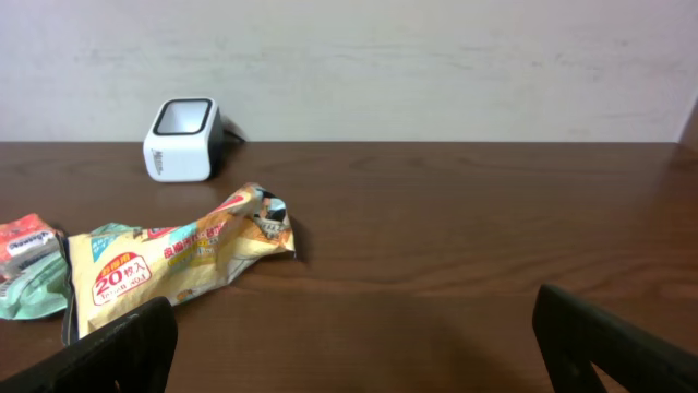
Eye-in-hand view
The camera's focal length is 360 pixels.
1. Which lateral direction should the end effector move to line up with the teal packet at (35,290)? Format: JSON
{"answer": "left"}
2. Horizontally in the image, which side of the snack bag at (134,263) is the gripper on? Format: JSON
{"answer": "right"}
